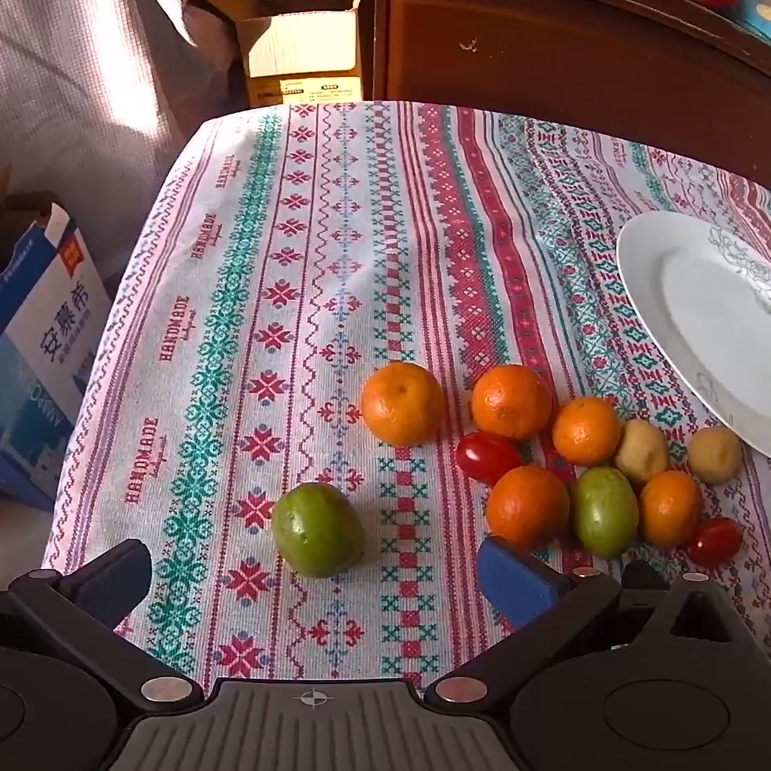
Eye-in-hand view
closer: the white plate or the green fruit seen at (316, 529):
green fruit
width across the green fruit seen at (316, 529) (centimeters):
2.9
